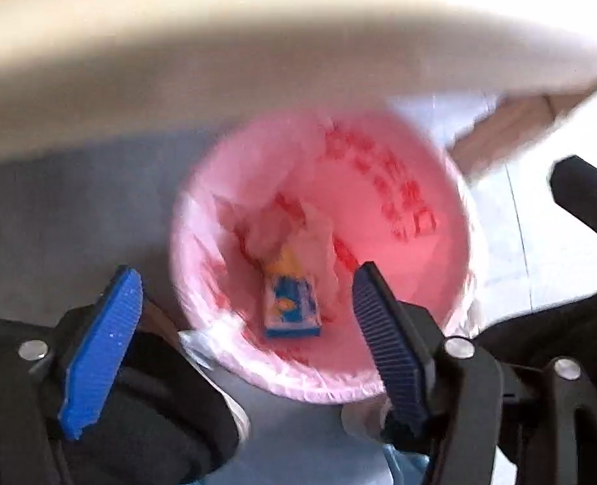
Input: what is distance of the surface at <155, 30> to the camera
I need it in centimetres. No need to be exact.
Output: 12 centimetres
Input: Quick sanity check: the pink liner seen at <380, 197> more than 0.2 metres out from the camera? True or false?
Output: true
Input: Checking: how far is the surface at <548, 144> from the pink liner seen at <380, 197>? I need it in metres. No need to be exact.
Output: 0.50 metres
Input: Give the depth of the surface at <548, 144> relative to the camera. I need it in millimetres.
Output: 678 millimetres
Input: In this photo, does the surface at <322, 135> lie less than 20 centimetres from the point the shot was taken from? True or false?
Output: false
